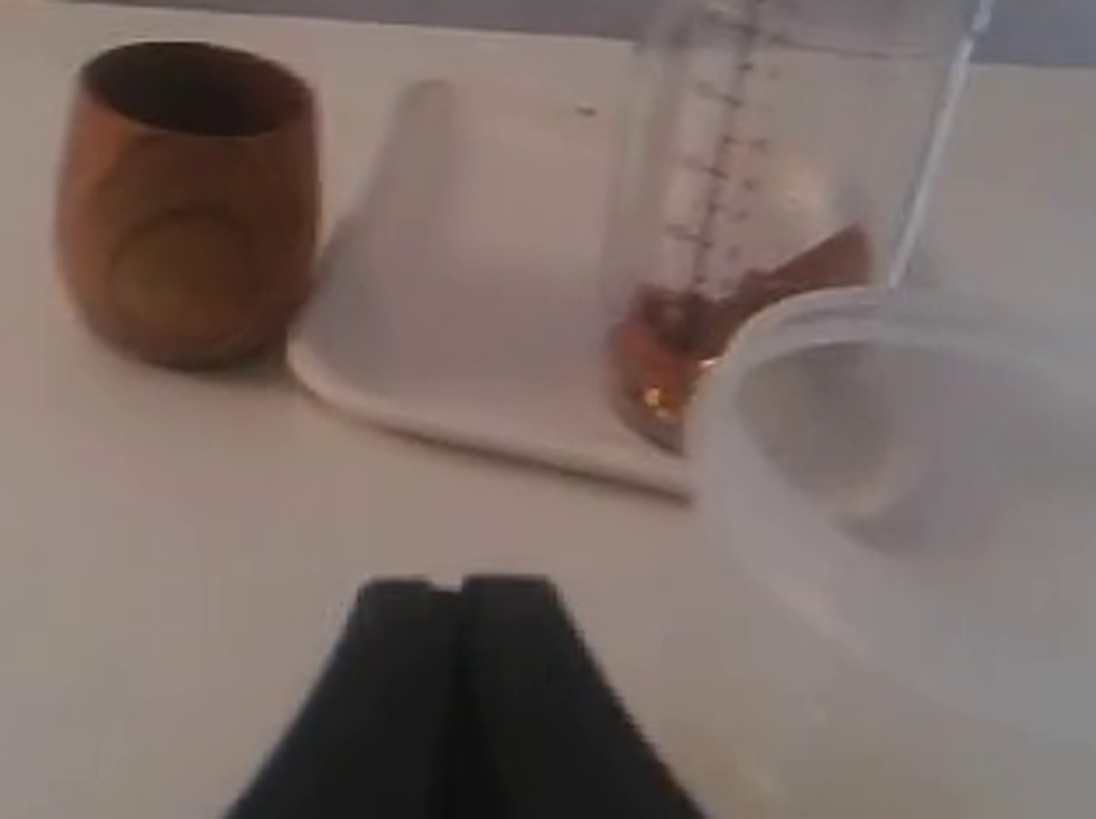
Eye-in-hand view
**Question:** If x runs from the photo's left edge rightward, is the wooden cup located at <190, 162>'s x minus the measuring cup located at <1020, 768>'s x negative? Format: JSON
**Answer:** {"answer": "yes"}

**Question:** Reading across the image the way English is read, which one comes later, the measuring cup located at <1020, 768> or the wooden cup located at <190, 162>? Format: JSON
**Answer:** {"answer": "the measuring cup"}

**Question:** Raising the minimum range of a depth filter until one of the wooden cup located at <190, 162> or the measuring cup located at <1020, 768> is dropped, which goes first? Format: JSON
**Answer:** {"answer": "the measuring cup"}

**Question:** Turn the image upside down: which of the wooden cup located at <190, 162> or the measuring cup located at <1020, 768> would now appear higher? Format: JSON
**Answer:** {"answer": "the measuring cup"}

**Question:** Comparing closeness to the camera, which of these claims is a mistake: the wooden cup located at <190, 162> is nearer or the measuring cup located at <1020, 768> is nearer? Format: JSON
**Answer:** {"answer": "the wooden cup is nearer"}

